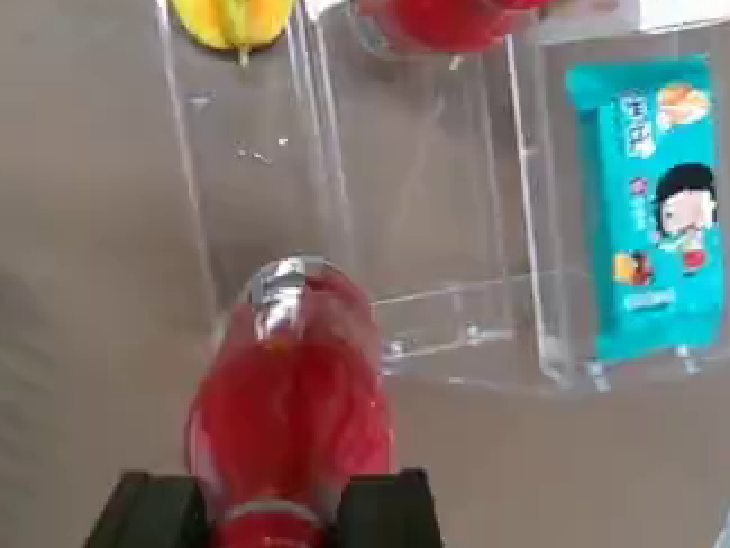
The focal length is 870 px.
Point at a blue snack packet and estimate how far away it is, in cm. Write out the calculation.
Pixel: (645, 113)
Endpoints: (636, 61), (667, 346)
Apparent size = sqrt((667 - 636)**2 + (346 - 61)**2) = 287 px
Real size ~ 11.7 cm
Depth = focal length * real size / apparent size = 870 * 11.7 / 287 = 35.5 cm
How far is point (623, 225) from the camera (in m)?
0.338
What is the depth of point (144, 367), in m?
0.516
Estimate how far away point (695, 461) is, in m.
0.574
